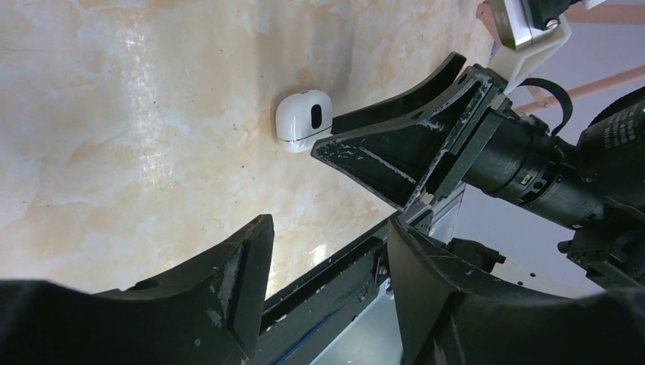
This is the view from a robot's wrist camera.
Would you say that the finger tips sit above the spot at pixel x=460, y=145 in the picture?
No.
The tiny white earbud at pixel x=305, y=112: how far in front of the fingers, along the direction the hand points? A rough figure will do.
The tiny white earbud at pixel x=305, y=112: 5 in.
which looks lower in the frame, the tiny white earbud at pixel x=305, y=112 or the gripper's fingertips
The gripper's fingertips are lower in the frame.
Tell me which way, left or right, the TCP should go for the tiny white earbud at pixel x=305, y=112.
Easy: left.
